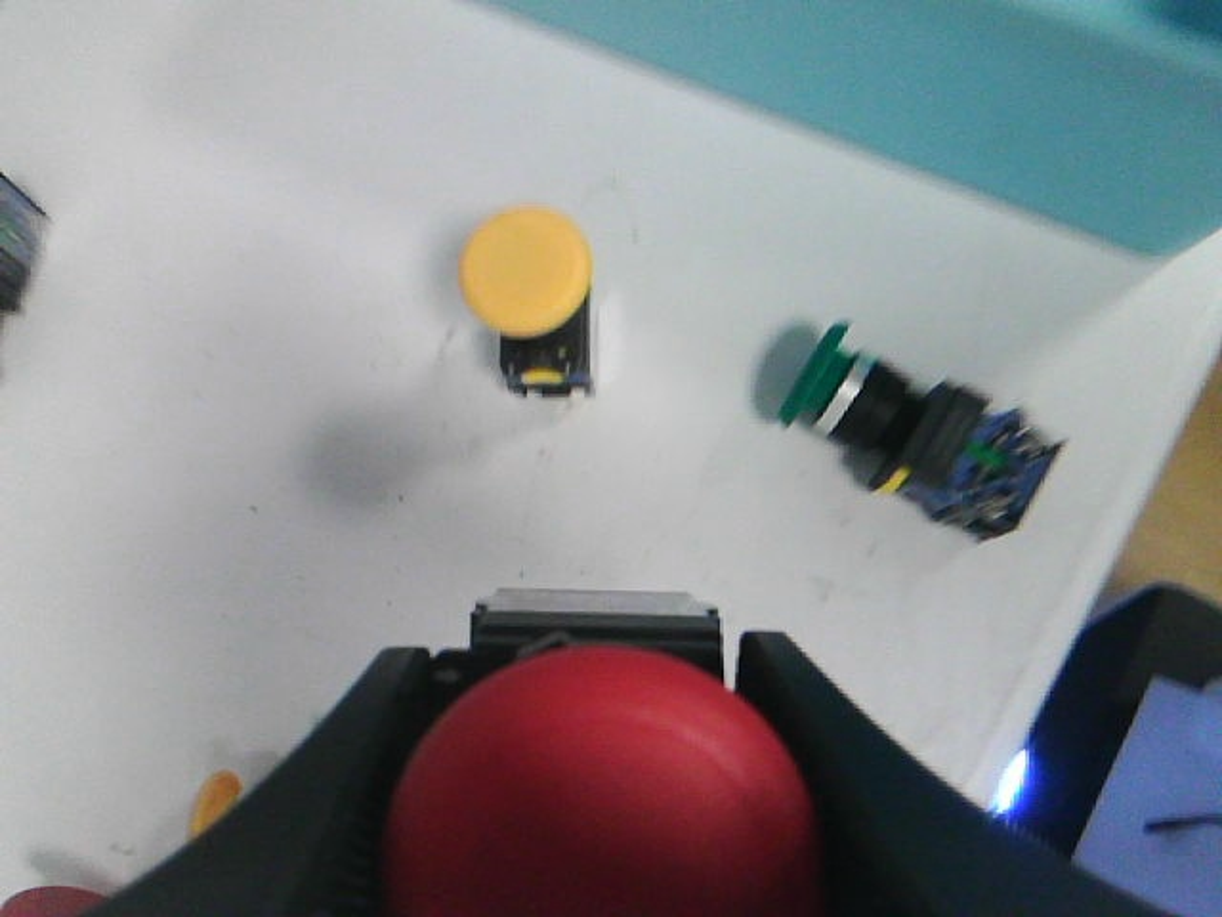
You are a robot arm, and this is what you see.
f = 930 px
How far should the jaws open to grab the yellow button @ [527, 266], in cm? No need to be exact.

4

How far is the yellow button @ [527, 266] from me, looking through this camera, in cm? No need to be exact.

26

